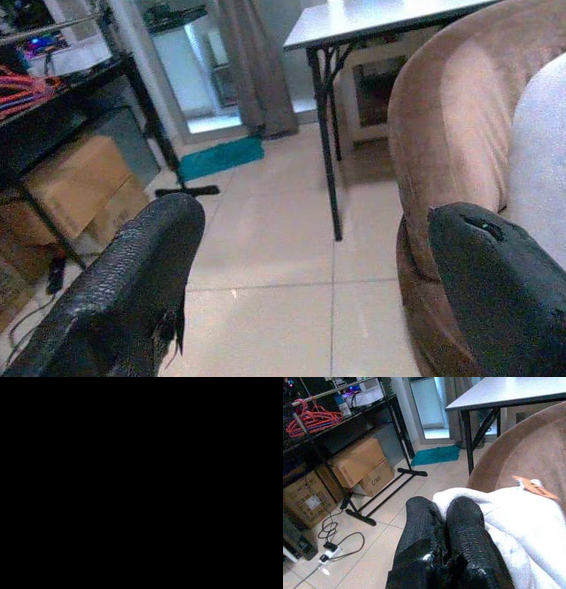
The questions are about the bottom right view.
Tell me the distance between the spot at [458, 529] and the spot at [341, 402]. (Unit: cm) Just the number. 163.0
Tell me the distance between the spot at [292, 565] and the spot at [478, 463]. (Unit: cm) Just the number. 144.0
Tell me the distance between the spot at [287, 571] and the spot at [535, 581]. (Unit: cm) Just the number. 163.1
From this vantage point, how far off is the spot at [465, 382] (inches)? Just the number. 60.1
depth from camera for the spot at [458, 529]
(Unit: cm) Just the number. 6.9
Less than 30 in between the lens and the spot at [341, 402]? No
